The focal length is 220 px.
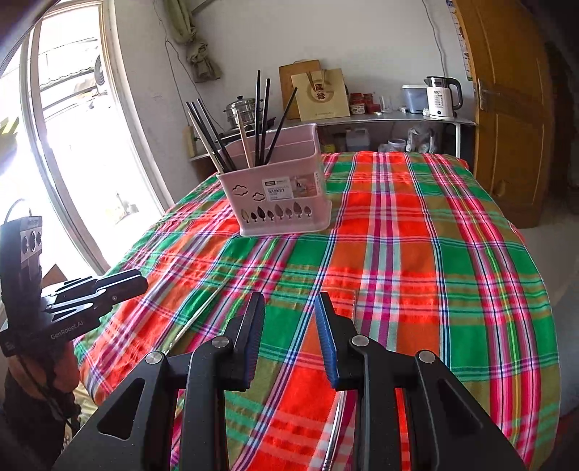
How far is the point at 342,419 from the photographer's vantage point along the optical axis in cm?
12.5

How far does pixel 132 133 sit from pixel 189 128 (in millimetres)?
429

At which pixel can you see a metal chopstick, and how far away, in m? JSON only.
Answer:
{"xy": [337, 417], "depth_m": 0.128}

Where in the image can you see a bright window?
(72, 145)

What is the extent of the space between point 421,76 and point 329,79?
68.4 cm

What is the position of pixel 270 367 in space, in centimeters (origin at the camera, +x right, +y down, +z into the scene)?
(-1.6, 11.1, 17.7)

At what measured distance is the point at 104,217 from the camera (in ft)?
9.060

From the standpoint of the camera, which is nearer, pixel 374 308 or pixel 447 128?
pixel 374 308

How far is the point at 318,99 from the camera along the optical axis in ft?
3.738

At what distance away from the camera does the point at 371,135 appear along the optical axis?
4.474ft

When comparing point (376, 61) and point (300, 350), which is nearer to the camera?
point (300, 350)

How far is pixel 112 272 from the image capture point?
375 millimetres

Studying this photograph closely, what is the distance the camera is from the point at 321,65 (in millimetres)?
1185

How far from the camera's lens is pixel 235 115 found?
129.2cm

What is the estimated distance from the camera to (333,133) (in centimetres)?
138.6

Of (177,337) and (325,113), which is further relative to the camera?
(325,113)

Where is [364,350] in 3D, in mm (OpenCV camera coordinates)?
(28, 39, 71)

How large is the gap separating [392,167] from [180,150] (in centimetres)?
143.0

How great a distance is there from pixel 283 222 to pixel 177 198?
4.463ft
